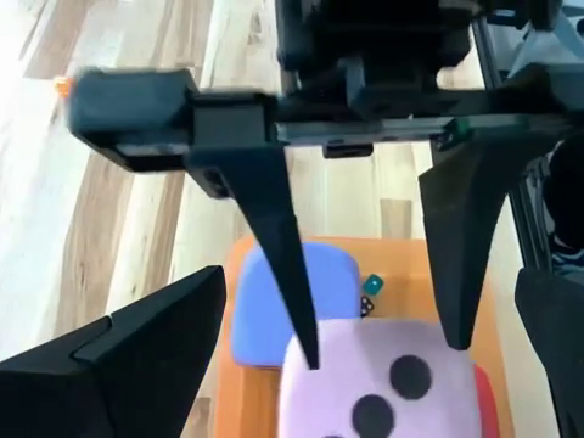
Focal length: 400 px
In camera coordinates, the point at <106, 411> has a depth of 6 cm.
In camera coordinates, the point at <353, 217> has a depth of 38 cm.
In the real scene, the point at <459, 156> and the point at <112, 340> are separated by 13 cm, point to point.
The point at <191, 117> sits 13 cm from the camera.
